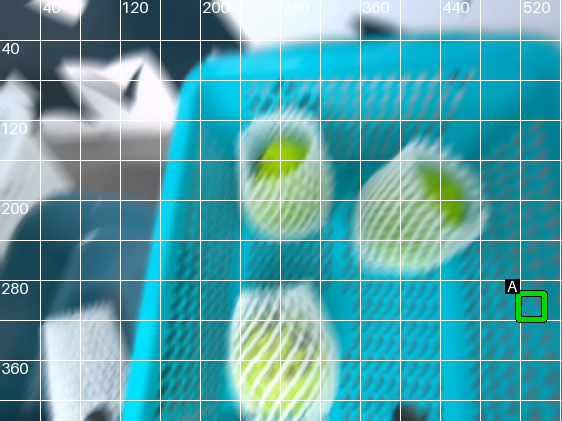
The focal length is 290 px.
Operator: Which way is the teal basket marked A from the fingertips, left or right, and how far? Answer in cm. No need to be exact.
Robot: right 17 cm
